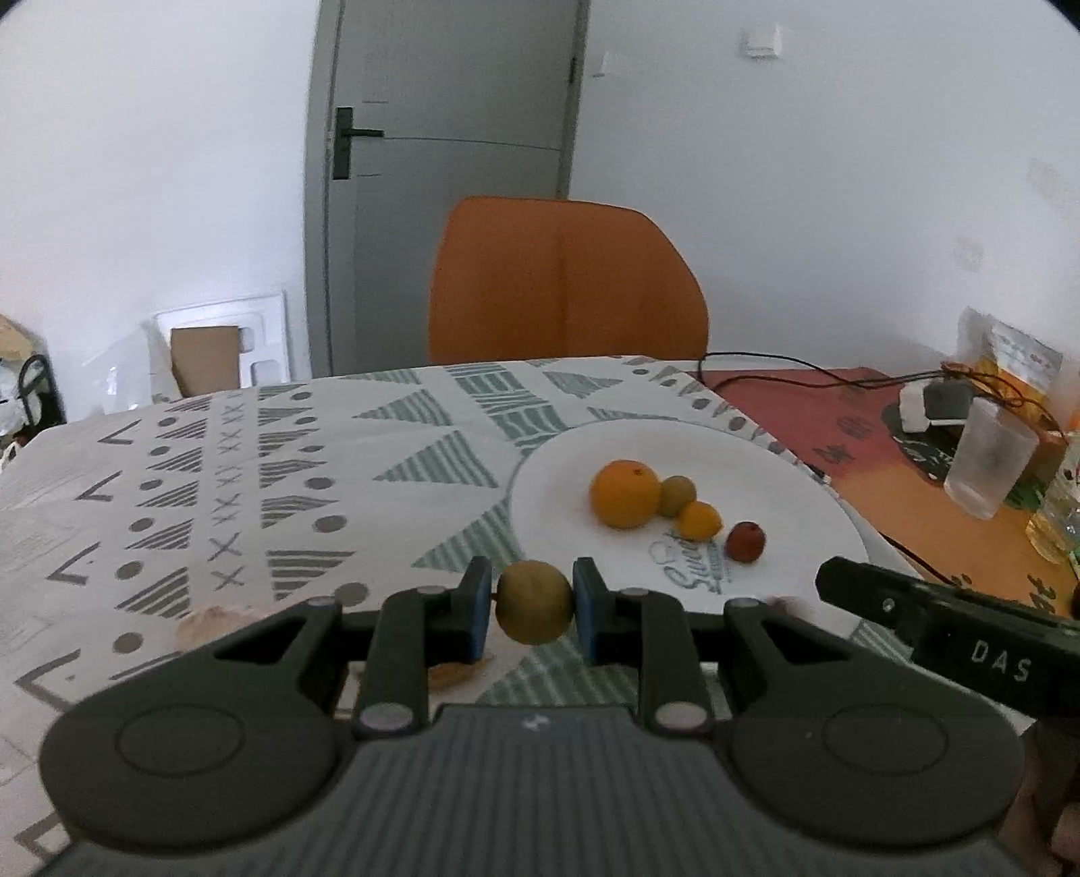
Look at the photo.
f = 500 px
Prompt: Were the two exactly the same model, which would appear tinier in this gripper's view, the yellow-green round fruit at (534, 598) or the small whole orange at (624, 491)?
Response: The small whole orange

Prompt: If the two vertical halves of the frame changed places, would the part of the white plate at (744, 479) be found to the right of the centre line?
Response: No

